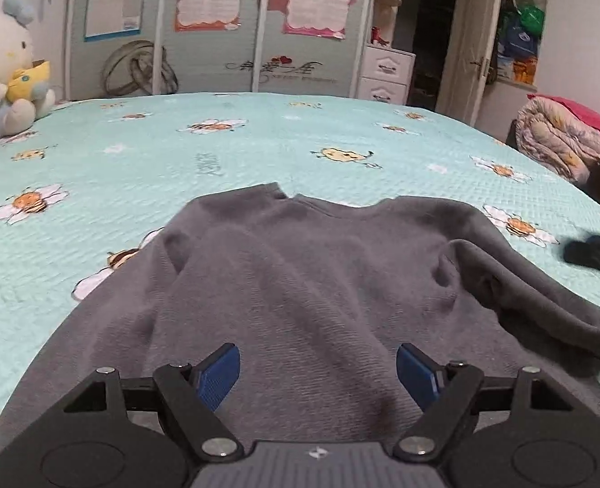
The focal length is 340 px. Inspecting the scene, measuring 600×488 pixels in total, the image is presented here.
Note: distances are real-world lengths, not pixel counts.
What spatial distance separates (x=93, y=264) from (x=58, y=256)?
5.8 centimetres

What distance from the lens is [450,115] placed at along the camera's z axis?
2.70m

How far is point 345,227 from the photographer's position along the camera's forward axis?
37.6cm

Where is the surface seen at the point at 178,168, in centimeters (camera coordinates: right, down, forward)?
(-21.1, -13.3, 54.7)

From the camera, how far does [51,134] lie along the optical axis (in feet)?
2.48

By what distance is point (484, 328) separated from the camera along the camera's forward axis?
248 mm

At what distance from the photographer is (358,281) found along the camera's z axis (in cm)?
28.7

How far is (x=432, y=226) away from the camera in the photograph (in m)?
0.39

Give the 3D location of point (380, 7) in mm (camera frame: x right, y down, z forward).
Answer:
(598, -1899, 2135)

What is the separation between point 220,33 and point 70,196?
6.342 ft

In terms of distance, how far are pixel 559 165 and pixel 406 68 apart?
4.464 feet

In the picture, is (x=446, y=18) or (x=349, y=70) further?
(x=446, y=18)

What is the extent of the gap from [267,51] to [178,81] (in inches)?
24.45

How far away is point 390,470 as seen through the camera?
4.9 cm

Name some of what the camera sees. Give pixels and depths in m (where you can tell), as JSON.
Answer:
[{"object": "turquoise bedspread", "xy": [242, 142], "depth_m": 0.694}, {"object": "grey sweater", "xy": [305, 286]}]

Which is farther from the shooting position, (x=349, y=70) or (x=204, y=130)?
(x=349, y=70)

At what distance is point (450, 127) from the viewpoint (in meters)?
1.19

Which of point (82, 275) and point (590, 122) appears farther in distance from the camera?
point (590, 122)
